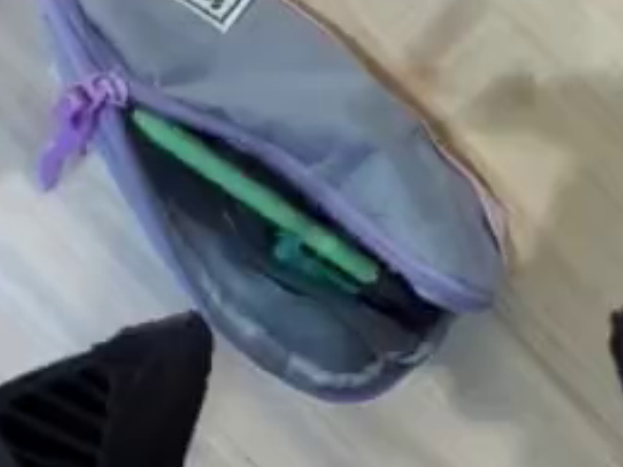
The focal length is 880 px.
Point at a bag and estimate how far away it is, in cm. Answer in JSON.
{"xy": [188, 46], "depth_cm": 32.0}
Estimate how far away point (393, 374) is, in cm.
34.9
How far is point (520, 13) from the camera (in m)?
0.375
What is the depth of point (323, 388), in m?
0.326
